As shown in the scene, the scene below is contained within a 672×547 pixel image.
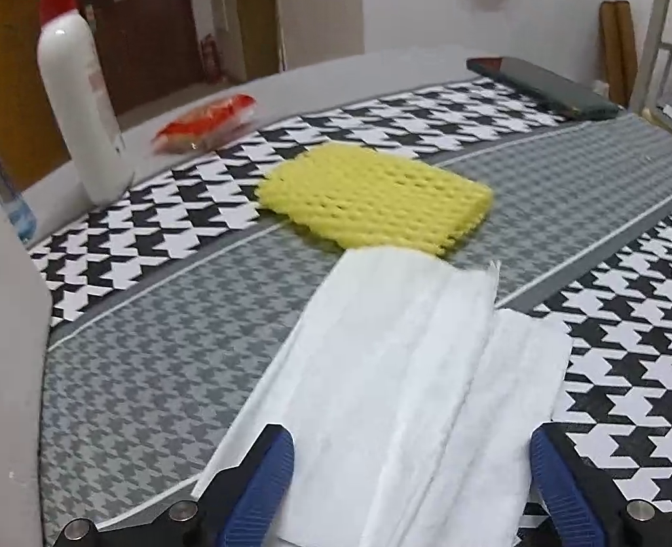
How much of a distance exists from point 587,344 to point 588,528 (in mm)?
93

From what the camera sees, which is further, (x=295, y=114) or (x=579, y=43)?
(x=579, y=43)

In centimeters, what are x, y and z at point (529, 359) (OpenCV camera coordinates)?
(6.7, 2.9, 12.7)

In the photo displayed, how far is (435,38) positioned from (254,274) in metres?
1.41

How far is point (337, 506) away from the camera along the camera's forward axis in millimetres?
103

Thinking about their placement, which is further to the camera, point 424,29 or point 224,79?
point 224,79

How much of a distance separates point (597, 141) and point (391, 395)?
0.27m

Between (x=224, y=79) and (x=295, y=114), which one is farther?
(x=224, y=79)

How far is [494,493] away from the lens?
0.321 ft

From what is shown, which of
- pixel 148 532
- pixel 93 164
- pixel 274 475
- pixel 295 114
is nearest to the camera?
pixel 148 532

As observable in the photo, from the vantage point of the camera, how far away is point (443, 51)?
0.46 metres

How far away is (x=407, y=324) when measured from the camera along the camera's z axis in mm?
141

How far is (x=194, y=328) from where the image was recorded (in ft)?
0.55

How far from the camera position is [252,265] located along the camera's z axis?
0.623 feet

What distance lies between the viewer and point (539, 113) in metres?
0.30

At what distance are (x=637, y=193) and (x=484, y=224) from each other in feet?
0.41

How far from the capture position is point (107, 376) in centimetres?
15.5

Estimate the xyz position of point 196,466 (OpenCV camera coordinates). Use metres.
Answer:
(-0.051, 0.063, 0.122)

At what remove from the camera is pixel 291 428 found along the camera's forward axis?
12.1 cm

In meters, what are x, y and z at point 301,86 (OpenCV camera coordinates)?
(-0.041, -0.188, 0.377)

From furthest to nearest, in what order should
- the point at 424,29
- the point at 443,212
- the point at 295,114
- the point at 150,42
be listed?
the point at 150,42 → the point at 424,29 → the point at 295,114 → the point at 443,212

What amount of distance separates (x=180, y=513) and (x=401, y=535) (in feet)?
0.20

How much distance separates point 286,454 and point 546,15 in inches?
76.21
